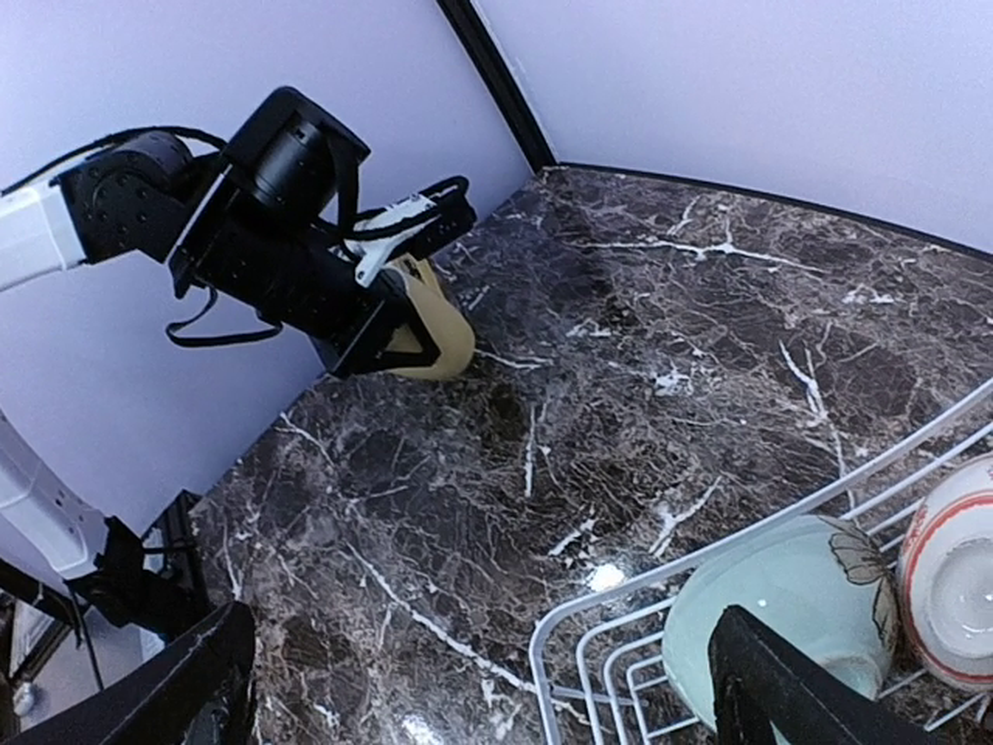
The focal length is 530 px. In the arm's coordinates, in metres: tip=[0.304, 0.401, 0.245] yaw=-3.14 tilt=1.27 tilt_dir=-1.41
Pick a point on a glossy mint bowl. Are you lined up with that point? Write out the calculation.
Glossy mint bowl: at (792, 598)
Going straight down, the gripper lands at: (670, 728)
Offset right in the image ≈ 0.072 m
Offset up in the image ≈ 0.030 m
Image right, in the arm's axes = (cos(yaw), sin(yaw)) = (cos(-3.14), sin(-3.14)) = (-1.000, -0.002)
Image up, in the arm's axes = (-sin(yaw), cos(yaw)) = (0.002, -1.000)
Move = offset right * image right + offset up * image up = 0.072 * (-1.000, -0.002) + 0.030 * (0.002, -1.000) = (-0.072, -0.030) m
Target = tip + move = (0.304, 0.401) + (-0.072, -0.030) = (0.232, 0.371) m
Length of the move = sqrt((-0.072)^2 + (-0.030)^2) = 0.078 m
Lined up (within 0.02 m)? 0.078 >= 0.02, so no
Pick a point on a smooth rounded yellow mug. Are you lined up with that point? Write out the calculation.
Smooth rounded yellow mug: at (432, 329)
Going straight down, the gripper lands at: (670, 728)
Offset right in the image ≈ -0.109 m
Offset up in the image ≈ 0.285 m
Image right, in the arm's axes = (cos(yaw), sin(yaw)) = (cos(-3.14), sin(-3.14)) = (-1.000, -0.002)
Image up, in the arm's axes = (-sin(yaw), cos(yaw)) = (0.002, -1.000)
Move = offset right * image right + offset up * image up = -0.109 * (-1.000, -0.002) + 0.285 * (0.002, -1.000) = (0.110, -0.285) m
Target = tip + move = (0.304, 0.401) + (0.110, -0.285) = (0.414, 0.116) m
Length of the move = sqrt(0.110^2 + (-0.285)^2) = 0.305 m
Lined up (within 0.02 m)? 0.305 >= 0.02, so no
